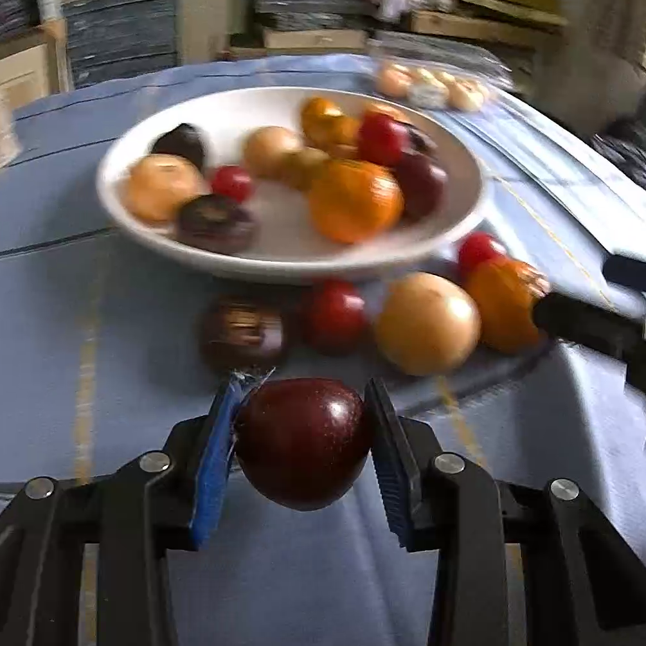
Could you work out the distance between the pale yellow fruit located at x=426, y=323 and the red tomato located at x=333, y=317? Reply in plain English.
The Euclidean distance from the pale yellow fruit located at x=426, y=323 to the red tomato measures 39 millimeters.
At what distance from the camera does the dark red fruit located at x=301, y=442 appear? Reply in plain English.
From the viewpoint of this photo, the dark red fruit located at x=301, y=442 is 97 millimeters away.
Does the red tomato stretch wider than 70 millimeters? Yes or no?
No.
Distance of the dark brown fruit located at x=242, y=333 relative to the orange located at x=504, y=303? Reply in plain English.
The distance of the orange from the dark brown fruit located at x=242, y=333 is about 115 millimeters.
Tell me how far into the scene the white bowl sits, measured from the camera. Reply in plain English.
The distance from the camera to the white bowl is 163 millimeters.
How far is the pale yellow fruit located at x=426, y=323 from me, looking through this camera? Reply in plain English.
From the lens, the pale yellow fruit located at x=426, y=323 is about 153 millimeters away.
